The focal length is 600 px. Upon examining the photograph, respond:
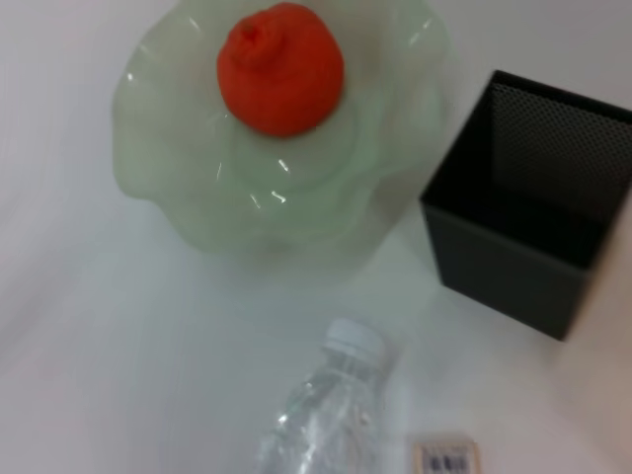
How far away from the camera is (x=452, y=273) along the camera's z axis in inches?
11.95

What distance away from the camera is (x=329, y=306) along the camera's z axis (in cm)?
35.2

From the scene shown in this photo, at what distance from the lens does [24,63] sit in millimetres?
514

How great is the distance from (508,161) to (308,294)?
13.6 cm

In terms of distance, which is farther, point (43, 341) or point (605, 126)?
point (43, 341)

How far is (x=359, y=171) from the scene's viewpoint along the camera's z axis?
37.8 cm

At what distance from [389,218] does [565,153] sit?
112 mm

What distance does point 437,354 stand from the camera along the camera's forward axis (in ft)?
1.066

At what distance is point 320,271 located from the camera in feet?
1.191

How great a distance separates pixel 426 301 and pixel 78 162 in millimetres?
282

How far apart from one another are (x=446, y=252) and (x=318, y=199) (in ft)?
0.396

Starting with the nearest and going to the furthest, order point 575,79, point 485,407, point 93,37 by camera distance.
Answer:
1. point 485,407
2. point 575,79
3. point 93,37

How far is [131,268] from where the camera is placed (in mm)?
400

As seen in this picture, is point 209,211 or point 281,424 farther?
point 209,211

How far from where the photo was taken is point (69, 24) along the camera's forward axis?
1.702 ft

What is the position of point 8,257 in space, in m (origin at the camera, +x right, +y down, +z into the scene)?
(-0.225, 0.014, 0.432)

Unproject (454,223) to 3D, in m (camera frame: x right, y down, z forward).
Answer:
(0.054, -0.006, 0.246)

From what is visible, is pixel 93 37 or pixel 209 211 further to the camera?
pixel 93 37

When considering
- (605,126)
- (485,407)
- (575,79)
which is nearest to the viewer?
(605,126)

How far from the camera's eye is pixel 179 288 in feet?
1.260

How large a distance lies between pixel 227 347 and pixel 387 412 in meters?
0.104

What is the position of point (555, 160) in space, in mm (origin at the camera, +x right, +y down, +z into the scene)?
(114, -38, 296)

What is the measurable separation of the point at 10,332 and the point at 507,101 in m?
0.345
